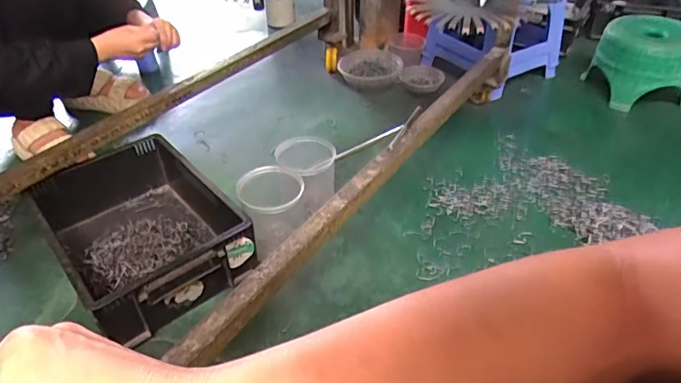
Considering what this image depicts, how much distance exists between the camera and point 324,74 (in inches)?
53.26

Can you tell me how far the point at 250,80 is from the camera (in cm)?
132.2

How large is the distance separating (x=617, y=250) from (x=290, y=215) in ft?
2.244

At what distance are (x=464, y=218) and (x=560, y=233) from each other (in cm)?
16.7

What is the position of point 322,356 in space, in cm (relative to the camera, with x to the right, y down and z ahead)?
(-0.8, 7.0, 20.9)

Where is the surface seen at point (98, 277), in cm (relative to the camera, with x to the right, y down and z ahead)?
(-37.2, 13.2, 75.9)

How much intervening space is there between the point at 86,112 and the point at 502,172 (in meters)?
1.013

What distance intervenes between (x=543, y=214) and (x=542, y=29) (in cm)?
69.3

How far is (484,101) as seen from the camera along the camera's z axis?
1256mm

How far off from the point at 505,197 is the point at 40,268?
33.33 inches

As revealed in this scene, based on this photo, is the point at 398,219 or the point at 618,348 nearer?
the point at 618,348

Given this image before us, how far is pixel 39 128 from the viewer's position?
101.7 cm

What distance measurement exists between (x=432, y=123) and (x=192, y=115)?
0.626m

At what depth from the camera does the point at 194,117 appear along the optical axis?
47.61 inches

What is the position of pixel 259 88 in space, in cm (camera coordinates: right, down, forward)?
(-21.0, -26.7, 128.4)

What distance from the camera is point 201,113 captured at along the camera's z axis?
1220mm

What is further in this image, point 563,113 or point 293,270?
point 563,113

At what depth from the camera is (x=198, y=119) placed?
120.3 cm

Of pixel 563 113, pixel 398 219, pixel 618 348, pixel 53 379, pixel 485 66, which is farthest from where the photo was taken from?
pixel 563 113

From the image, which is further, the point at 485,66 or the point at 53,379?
the point at 485,66

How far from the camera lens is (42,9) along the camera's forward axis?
848mm

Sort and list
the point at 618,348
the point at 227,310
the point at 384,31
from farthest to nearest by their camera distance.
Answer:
the point at 384,31 → the point at 227,310 → the point at 618,348

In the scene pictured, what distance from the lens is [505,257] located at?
840 millimetres
